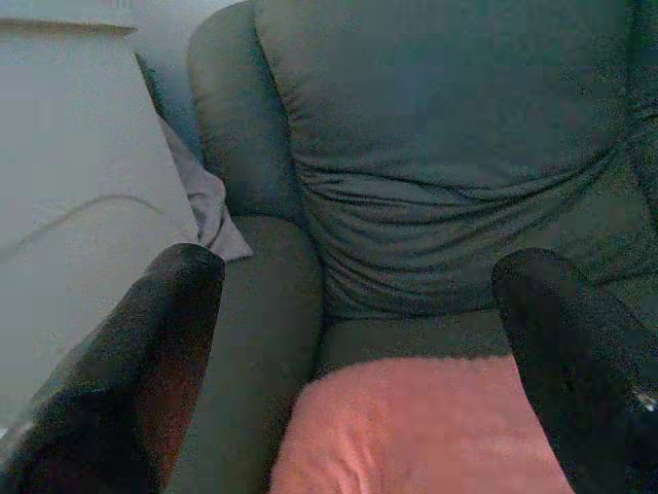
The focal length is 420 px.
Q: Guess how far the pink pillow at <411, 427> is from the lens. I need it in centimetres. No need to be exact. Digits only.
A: 31
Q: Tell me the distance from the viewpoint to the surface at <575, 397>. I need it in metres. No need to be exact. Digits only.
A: 0.07
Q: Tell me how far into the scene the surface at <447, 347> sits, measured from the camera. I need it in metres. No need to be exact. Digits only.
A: 0.53
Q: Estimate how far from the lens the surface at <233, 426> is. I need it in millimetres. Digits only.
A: 336
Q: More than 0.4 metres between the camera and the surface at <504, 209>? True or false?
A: True
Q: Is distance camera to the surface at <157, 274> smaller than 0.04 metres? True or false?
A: False
